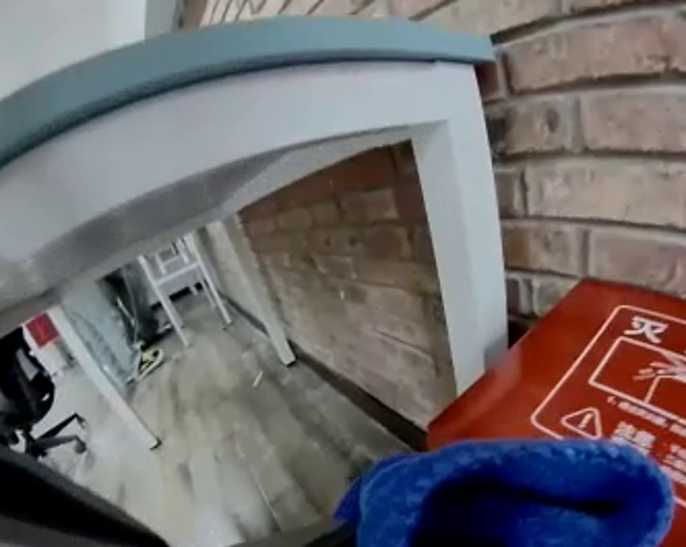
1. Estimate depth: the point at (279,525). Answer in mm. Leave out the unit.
617
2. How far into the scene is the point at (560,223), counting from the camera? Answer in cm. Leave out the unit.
26.8
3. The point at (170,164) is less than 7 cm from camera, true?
No.
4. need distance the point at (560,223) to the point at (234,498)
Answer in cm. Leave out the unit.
101.1
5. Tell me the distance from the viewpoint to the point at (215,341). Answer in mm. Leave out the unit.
2120
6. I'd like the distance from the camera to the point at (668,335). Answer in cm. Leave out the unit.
12.8
